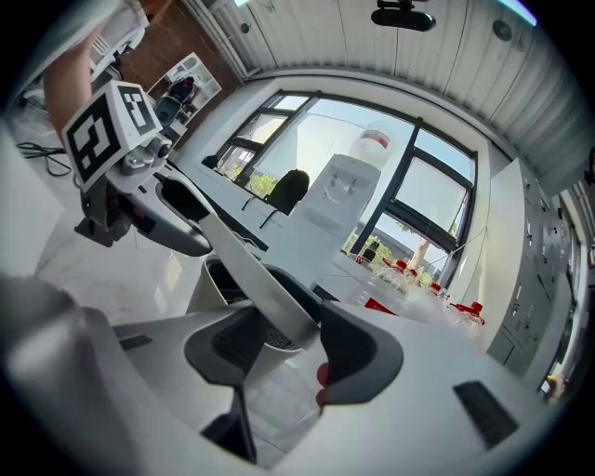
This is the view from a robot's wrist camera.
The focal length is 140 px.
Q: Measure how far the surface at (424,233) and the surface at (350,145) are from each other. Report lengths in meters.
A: Approximately 1.29 meters
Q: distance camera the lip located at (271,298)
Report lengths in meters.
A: Approximately 0.09 meters
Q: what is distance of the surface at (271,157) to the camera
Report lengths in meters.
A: Approximately 1.78 meters
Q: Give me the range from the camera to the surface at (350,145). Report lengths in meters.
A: Approximately 1.49 meters
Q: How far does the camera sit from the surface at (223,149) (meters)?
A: Approximately 2.11 meters
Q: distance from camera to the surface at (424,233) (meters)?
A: Approximately 1.05 meters
